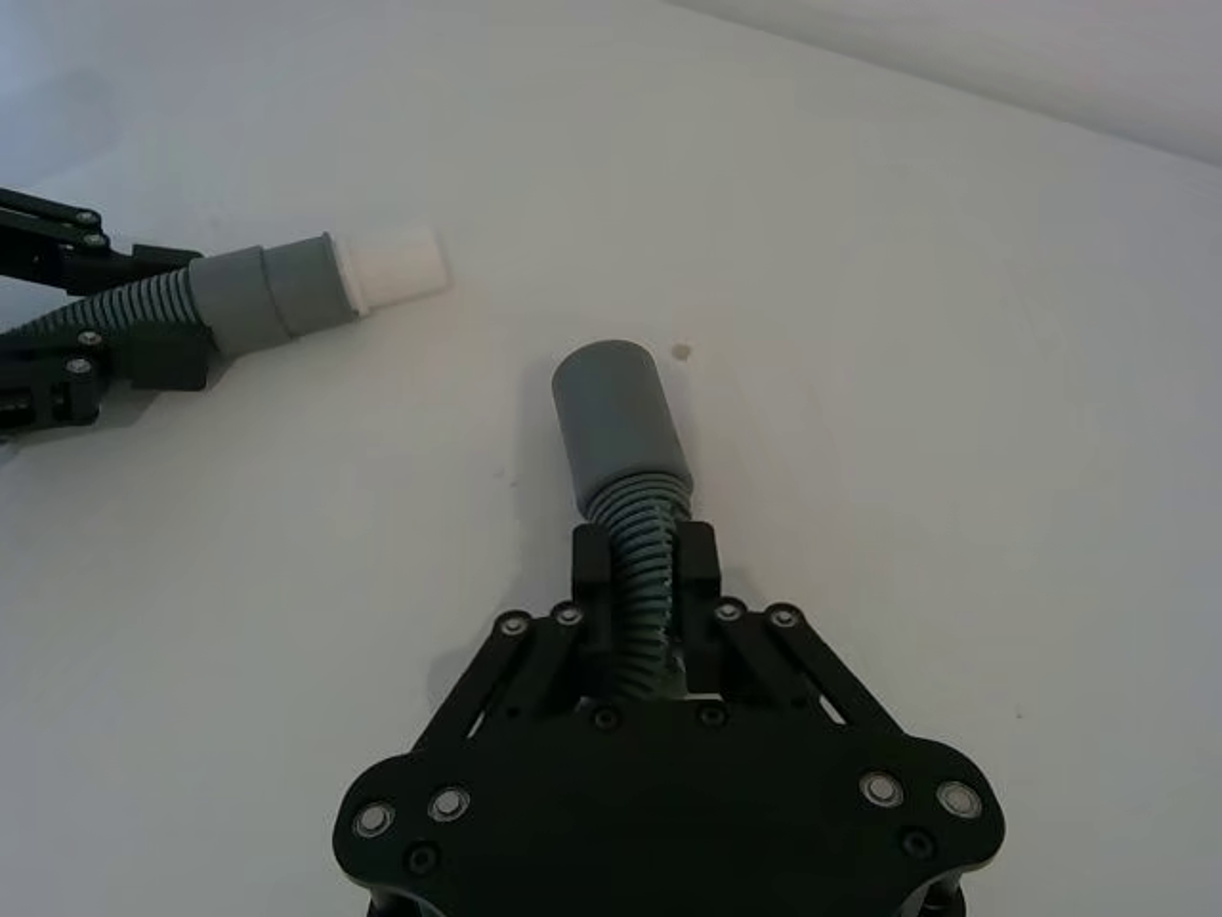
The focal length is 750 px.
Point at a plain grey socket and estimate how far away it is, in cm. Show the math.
Position in the image: (621, 426)
Edges: (563, 439), (667, 406)
Size in the image = √((667 - 563)² + (439 - 406)²) = 109 px
True size ≈ 2.5 cm
Depth = focal length × true size / size in the image = 750 × 2.5 / 109 = 17.2 cm
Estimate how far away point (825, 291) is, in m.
0.201
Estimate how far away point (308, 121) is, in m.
0.235
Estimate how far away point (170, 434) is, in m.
0.184
